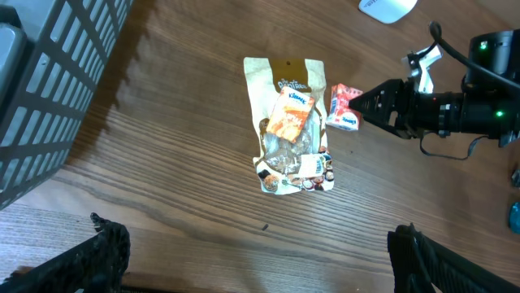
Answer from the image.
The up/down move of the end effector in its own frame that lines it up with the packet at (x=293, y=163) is 14.1 cm down.
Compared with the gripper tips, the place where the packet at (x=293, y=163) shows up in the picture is higher.
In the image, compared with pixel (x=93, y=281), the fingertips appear higher.
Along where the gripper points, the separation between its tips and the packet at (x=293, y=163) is 30.5 cm.
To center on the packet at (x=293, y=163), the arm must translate right.
